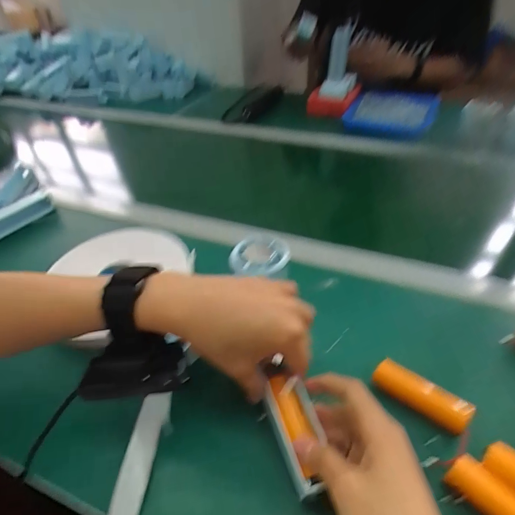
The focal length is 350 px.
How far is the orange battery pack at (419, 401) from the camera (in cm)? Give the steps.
Edge pixels: (374, 370), (470, 423)
Real span ≈ 8.7 cm
Span in the image = √((470 − 374)² + (423 − 370)²) = 110 px
Distance = focal length × real span ÷ span in the image = 350 × 8.7 ÷ 110 = 27.7 cm
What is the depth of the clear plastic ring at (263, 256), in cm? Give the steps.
Edge pixels: (229, 256), (290, 256)
Real span ≈ 6.3 cm
Span in the image = 290 − 229 = 61 px
Distance = focal length × real span ÷ span in the image = 350 × 6.3 ÷ 61 = 36.1 cm
